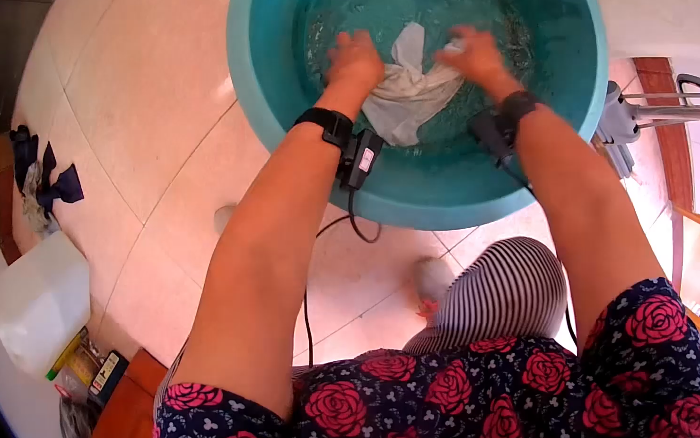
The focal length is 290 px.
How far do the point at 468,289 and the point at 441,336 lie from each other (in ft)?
0.27

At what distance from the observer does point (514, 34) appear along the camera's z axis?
15.33 inches

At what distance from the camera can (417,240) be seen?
57.0 centimetres

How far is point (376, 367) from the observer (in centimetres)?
21.5

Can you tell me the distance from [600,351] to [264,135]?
0.38m

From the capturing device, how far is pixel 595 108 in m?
0.29

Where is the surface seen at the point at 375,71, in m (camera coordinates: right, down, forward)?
(0.026, -0.172, 0.311)

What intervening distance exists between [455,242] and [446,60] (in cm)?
36.0

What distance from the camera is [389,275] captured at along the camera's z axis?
23.50 inches

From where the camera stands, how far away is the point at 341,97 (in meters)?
0.28

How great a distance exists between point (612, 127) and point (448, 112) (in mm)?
360

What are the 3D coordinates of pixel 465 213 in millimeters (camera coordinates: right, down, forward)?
(146, -6, 351)

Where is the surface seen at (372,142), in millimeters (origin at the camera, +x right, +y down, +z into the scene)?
(24, -84, 316)

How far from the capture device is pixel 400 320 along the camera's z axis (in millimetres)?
632

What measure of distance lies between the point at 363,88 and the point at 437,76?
212mm

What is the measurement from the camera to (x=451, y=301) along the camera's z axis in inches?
12.67

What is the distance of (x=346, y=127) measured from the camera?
282 millimetres
